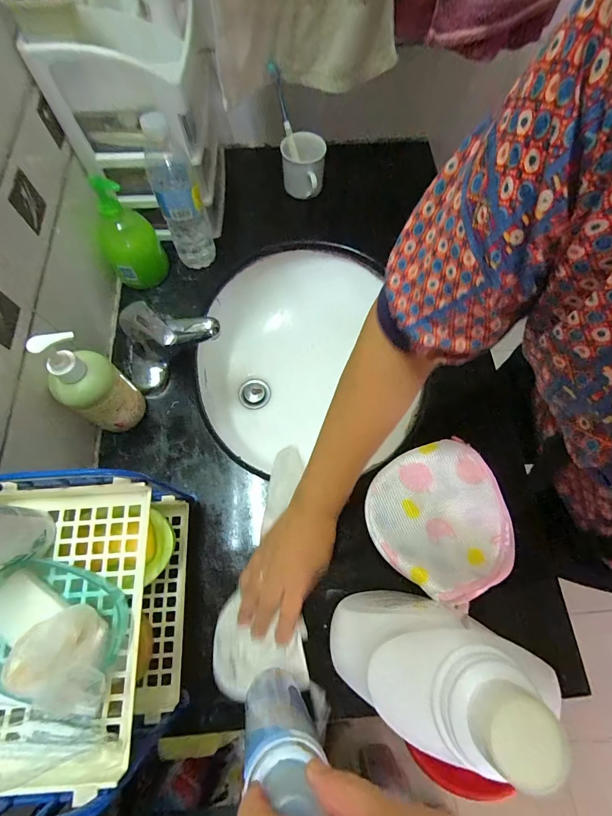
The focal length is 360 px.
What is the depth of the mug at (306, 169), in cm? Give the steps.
Edge pixels: (303, 131), (303, 200)
True size ≈ 12.4 cm
Size in the image = 200 - 131 = 69 px
Depth = focal length × true size / size in the image = 360 × 12.4 / 69 = 64.7 cm
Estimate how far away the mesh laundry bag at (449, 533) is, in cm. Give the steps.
Edge pixels: (399, 456), (487, 591)
True size ≈ 19.7 cm
Size in the image = √((487 - 399)² + (591 - 456)²) = 161 px
Depth = focal length × true size / size in the image = 360 × 19.7 / 161 = 44.0 cm
